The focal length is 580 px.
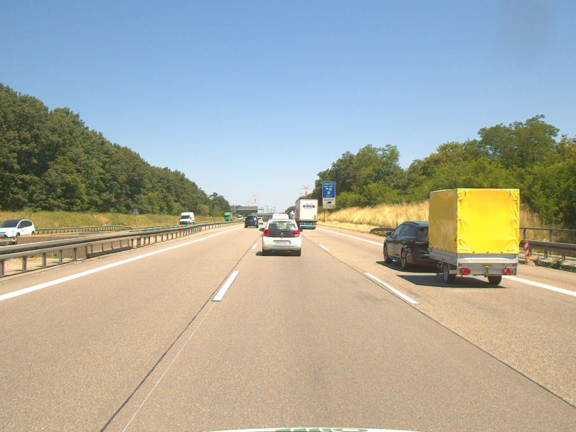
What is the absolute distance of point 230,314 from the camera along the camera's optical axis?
9181 millimetres

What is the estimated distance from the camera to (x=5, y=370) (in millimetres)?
5805

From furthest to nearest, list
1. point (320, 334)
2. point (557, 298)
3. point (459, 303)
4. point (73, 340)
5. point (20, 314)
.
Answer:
point (557, 298)
point (459, 303)
point (20, 314)
point (320, 334)
point (73, 340)

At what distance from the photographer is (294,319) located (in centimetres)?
886

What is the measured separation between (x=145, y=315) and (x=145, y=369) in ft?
10.5

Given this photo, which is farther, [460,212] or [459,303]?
[460,212]

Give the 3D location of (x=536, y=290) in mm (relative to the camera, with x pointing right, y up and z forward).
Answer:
(5574, -1595, 13003)

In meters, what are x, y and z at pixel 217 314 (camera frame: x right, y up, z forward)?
(-1.13, -1.51, 9.37)

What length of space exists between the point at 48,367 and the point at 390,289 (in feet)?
28.5

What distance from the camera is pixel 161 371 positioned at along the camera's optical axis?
229 inches

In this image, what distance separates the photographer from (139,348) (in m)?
6.86

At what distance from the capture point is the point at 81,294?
11449 millimetres

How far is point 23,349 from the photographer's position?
6.63 m

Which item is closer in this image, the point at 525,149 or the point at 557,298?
the point at 557,298

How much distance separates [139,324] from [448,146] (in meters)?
74.1

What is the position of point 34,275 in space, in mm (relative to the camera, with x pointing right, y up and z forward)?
(-6551, -1463, 15035)

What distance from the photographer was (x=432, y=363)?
6276 millimetres

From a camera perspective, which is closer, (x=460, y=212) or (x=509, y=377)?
(x=509, y=377)

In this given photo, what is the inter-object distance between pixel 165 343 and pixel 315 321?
2.51 meters

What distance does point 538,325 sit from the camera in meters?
8.72

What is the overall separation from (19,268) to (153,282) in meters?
5.53

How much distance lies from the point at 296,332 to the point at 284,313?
1640 millimetres

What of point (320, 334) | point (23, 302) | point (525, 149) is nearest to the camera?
point (320, 334)
